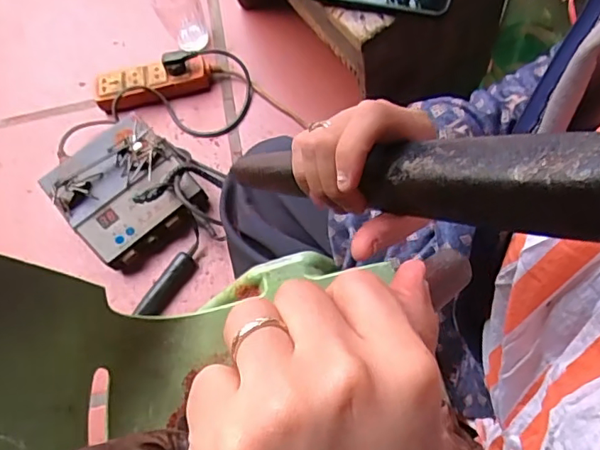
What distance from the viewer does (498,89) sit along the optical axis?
406 mm

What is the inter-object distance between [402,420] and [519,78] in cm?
34.7

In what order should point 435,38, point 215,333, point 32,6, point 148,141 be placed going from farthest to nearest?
1. point 32,6
2. point 148,141
3. point 435,38
4. point 215,333

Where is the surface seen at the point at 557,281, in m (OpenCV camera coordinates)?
(0.136, 0.030, 0.276)

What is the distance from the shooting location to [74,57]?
1.00m

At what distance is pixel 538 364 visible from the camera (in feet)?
1.03

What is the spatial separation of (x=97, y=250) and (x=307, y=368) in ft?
2.33

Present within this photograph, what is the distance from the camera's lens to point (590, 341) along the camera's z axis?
0.863 ft

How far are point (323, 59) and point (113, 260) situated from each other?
462 millimetres

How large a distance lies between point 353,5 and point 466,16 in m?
0.15

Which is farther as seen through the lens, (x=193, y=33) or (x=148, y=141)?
(x=193, y=33)

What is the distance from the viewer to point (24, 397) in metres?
0.38

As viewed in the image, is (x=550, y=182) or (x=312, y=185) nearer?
(x=550, y=182)

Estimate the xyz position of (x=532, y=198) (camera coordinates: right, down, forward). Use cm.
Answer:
(9.2, -1.1, 20.9)

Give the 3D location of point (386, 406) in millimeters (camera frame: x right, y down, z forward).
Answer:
(23, 49, 145)

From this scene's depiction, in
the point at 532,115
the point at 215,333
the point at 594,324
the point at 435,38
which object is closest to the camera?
the point at 594,324

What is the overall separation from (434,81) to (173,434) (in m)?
0.57

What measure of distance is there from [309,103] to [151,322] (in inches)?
19.67

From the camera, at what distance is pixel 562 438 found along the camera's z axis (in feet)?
0.87

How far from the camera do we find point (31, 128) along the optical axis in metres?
0.94

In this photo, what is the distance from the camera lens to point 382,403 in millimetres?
144

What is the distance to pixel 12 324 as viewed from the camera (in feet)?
1.24

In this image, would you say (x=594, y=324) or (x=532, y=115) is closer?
(x=594, y=324)
